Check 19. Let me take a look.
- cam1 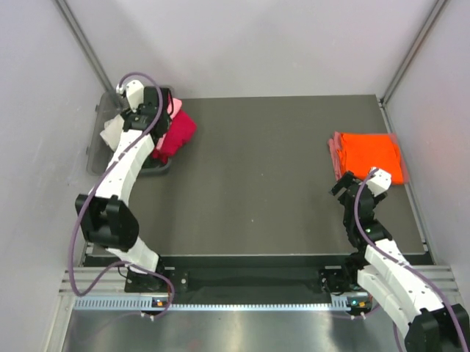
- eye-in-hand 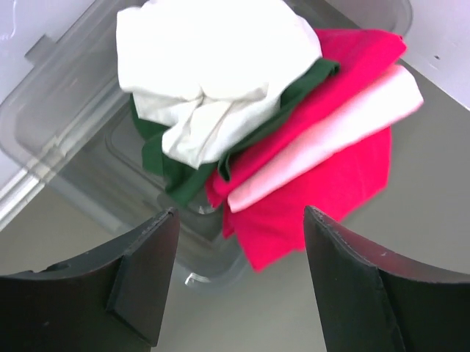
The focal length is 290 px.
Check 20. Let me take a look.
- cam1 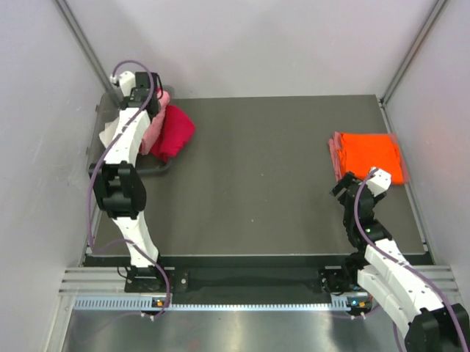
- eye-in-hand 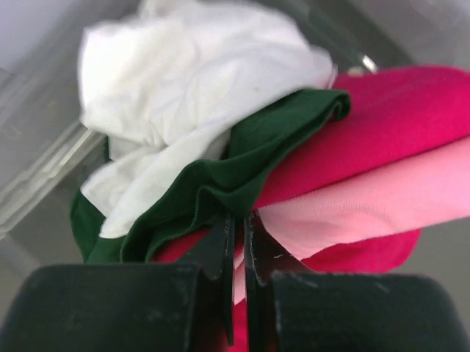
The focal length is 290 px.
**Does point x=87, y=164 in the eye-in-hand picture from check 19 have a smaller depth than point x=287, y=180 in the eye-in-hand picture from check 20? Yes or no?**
No

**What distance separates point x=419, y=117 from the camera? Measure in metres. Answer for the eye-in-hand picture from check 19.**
Approx. 0.41 metres

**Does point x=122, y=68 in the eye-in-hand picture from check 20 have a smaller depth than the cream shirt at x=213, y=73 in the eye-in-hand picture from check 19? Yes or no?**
Yes

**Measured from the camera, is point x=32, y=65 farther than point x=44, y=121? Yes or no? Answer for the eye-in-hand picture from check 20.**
No

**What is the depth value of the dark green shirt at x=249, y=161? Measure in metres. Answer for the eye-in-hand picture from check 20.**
Approx. 0.13 metres

